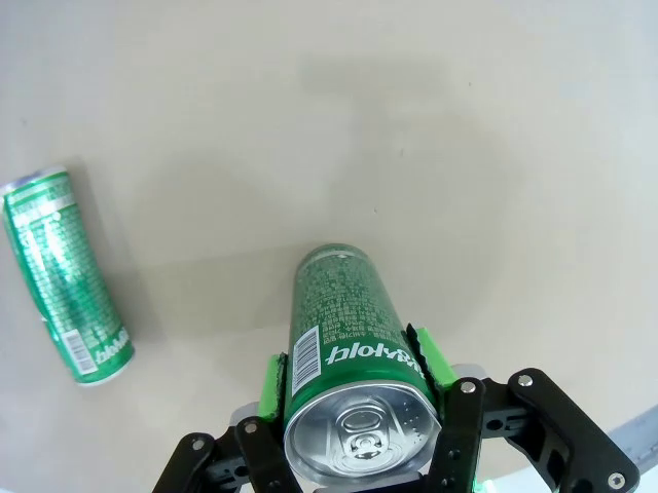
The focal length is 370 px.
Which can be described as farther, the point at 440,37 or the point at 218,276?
the point at 218,276

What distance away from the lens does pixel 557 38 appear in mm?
187

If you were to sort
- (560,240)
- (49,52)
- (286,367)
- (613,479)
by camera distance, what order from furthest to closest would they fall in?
(560,240)
(49,52)
(286,367)
(613,479)

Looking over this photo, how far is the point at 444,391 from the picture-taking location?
0.101 metres

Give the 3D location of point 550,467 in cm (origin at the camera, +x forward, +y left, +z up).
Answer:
(7.8, -5.8, -5.6)

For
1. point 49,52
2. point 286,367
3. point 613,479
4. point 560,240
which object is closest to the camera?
point 613,479

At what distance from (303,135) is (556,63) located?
0.583 feet

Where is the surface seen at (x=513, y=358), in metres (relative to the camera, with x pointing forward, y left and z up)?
(0.275, -0.146, -0.078)

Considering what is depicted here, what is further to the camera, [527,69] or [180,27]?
[527,69]

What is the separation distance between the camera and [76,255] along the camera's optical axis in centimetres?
18.6

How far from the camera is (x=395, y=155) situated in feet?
0.696

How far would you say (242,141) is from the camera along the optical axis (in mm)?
203

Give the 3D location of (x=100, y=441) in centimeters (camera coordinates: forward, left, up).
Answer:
(28.5, 23.2, -17.5)

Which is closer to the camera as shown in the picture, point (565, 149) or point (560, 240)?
point (565, 149)

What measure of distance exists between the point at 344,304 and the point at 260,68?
14.4 centimetres

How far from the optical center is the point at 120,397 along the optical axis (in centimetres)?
26.6

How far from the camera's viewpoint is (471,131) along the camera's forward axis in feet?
0.686

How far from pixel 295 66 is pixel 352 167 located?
6.9cm

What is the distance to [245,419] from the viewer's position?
0.325 ft

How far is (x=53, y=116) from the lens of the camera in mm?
183

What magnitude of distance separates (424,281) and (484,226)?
0.055m

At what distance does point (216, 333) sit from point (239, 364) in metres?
0.030

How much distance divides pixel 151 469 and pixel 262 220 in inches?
11.11
